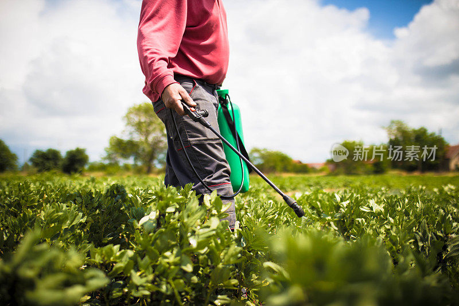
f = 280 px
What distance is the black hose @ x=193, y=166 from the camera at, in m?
About 1.272 m.
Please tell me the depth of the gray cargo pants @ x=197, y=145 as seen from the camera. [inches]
About 49.3 in.
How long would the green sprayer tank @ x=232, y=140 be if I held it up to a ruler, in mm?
About 547 mm.
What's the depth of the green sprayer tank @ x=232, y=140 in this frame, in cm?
About 148.8 cm.
